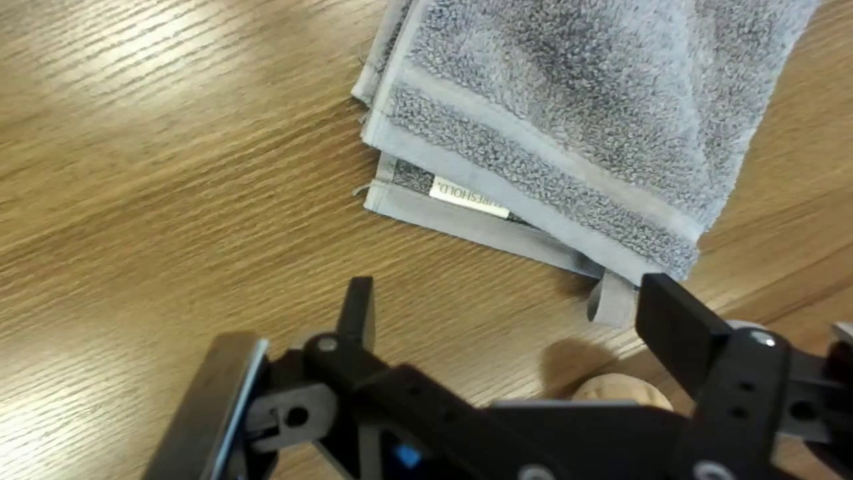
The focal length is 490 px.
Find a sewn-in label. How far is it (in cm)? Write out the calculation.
Pixel: (469, 195)
Opposite edges: (432, 185), (509, 214)
Apparent size = √((509 - 432)² + (214 - 185)²) = 82 px
Physical size ≈ 4.1 cm
Distance = focal length · physical size / apparent size = 490 · 4.1 / 82 = 24.5 cm
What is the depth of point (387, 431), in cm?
9.1
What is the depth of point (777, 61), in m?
0.240
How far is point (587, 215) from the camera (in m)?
0.226
